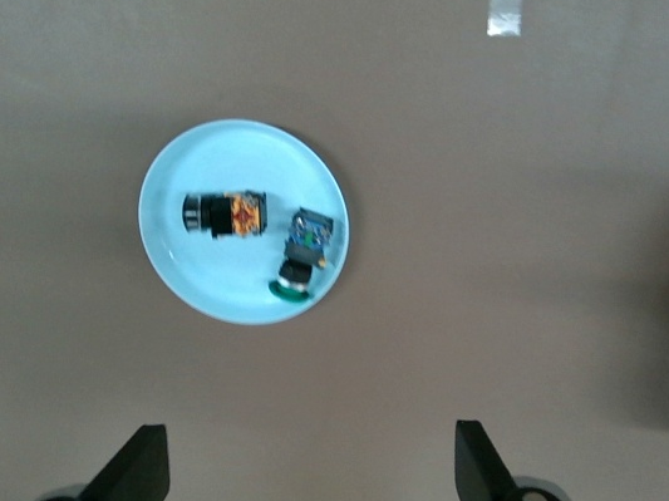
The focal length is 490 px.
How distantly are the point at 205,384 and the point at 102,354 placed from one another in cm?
11.0

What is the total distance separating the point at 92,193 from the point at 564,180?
1.372 feet

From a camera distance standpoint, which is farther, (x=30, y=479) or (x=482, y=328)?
(x=30, y=479)

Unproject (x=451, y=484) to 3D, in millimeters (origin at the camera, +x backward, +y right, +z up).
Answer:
(-527, 128, -255)

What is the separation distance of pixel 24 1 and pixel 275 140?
0.748 feet

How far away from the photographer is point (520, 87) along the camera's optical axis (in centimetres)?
38.6

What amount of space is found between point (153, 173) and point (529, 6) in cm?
33.1

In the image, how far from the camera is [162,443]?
0.487 feet

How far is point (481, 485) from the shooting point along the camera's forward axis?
0.119m

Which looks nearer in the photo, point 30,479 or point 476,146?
point 476,146

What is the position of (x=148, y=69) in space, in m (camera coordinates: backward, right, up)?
(-0.404, -0.154, 0.150)

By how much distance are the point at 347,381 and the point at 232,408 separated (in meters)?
0.127

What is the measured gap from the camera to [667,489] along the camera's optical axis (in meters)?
0.508

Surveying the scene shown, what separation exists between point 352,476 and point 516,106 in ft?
1.358

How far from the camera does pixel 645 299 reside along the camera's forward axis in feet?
1.438

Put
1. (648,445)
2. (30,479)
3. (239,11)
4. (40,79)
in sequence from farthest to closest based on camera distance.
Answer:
(30,479) > (648,445) > (40,79) > (239,11)

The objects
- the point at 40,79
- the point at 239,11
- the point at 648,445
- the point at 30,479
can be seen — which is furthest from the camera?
the point at 30,479

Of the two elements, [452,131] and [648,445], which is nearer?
[452,131]

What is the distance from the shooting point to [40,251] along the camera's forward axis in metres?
0.470

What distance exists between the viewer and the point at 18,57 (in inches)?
16.11

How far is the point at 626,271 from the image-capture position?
16.96 inches

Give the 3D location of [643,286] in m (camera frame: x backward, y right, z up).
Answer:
(-0.435, 0.282, -0.033)

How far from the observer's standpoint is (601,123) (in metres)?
0.390
